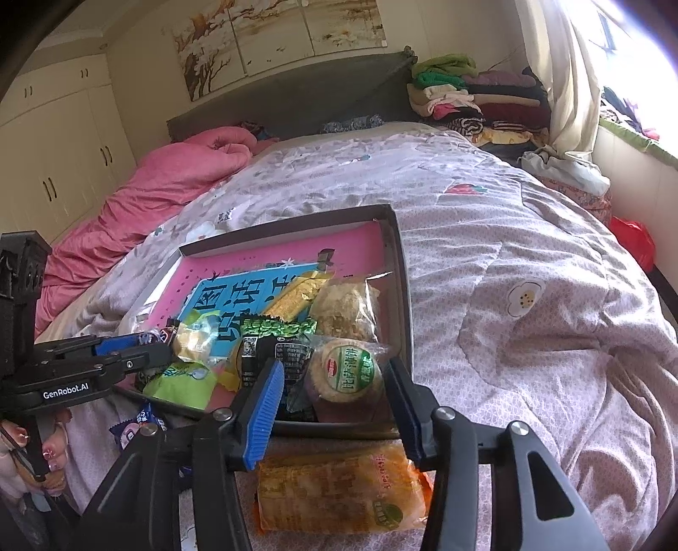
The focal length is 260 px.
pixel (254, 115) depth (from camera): 163.2 cm
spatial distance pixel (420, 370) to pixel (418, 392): 8.0 cm
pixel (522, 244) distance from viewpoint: 20.3 cm
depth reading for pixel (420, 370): 16.3 cm
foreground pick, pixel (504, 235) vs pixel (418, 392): Pixel (418, 392)
